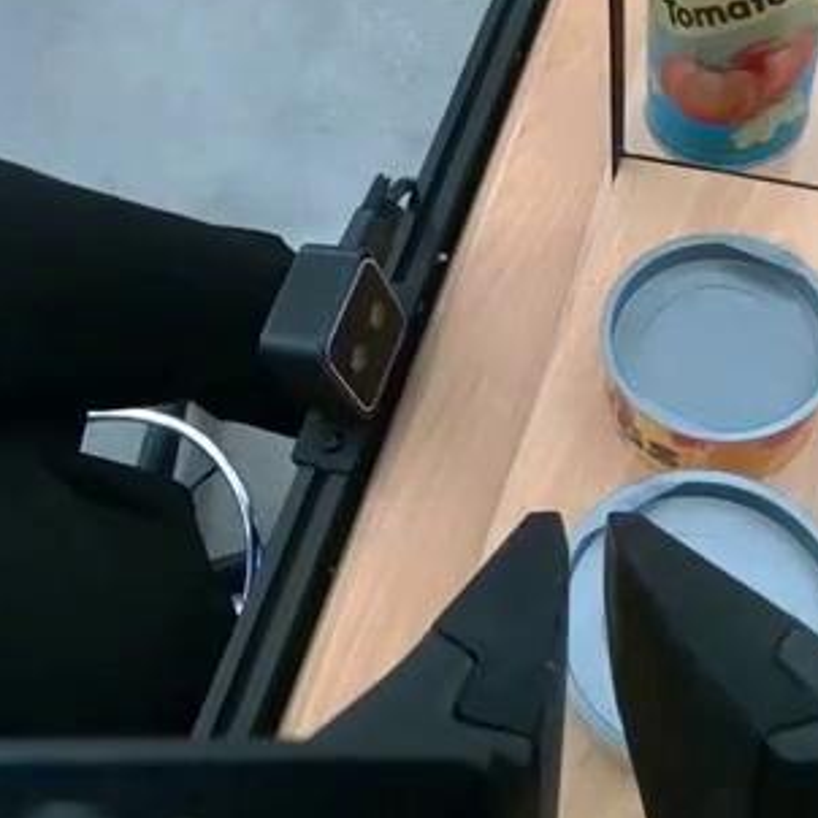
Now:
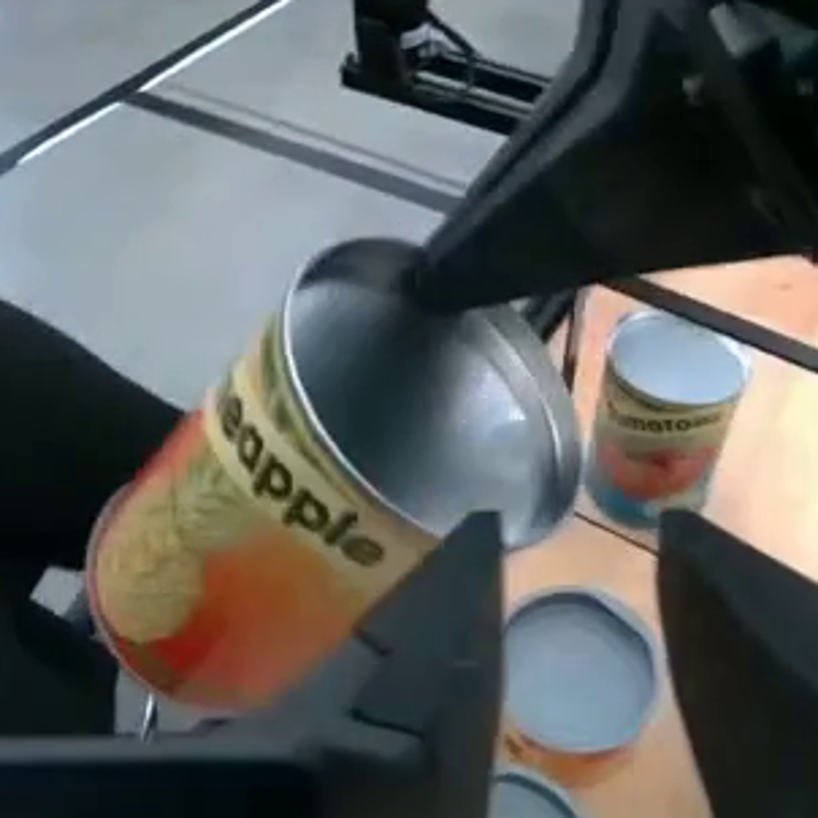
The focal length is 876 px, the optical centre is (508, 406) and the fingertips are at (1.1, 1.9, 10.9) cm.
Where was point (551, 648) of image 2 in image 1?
[683, 321]
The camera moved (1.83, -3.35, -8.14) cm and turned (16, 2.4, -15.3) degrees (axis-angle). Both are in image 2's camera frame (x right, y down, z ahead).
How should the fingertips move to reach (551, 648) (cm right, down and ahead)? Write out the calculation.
Same point in image 1: (683, 321)
Lens distortion: small
Without the rotation = (683, 321) rotated by (-16, -2.4, 15.3) degrees = (632, 610)
Disparity in x = 632 - 551 = 81 px
Pixels from centre = 632 - 508 = 124 px
Depth = (focal length · move right - pixels from centre · move ahead) / disparity = (876 · 1.83 - 124 · (-8.14)) / 81 = (1603.08 - (-1009.36)) / 81 = 2612.44 / 81 = 32.3 cm
Right of the camera = (x - centre x) · depth / focal length = (551 - 508) · 32.3 / 876 = 1.6 cm
Down from the camera = (y - centre y) · depth / focal length = (648 - 406) · 32.3 / 876 = 8.9 cm
Offset = (right, down, depth) - fingertips = (1.6, 8.9, 32.3) - (1.1, 1.9, 10.9) = (0.5, 7.0, 21.4) cm
Is that point where the fingertips would close? no
